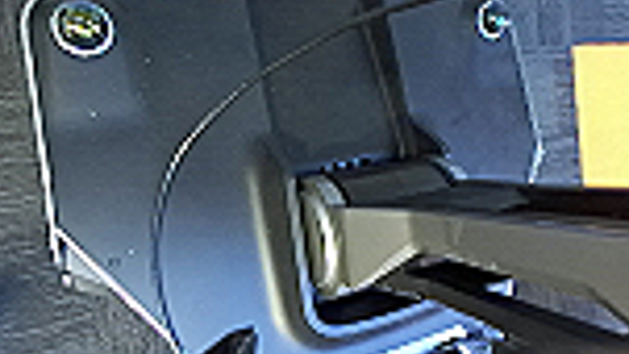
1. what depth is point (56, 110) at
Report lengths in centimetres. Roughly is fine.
about 36 cm
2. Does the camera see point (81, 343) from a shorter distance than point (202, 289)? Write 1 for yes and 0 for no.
0
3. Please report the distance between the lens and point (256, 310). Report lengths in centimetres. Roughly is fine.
about 39 cm
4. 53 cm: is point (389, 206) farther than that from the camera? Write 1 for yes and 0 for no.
0
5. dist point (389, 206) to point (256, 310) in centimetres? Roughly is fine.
about 19 cm
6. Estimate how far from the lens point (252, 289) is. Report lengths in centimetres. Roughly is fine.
about 39 cm
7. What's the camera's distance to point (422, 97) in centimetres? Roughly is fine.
about 52 cm
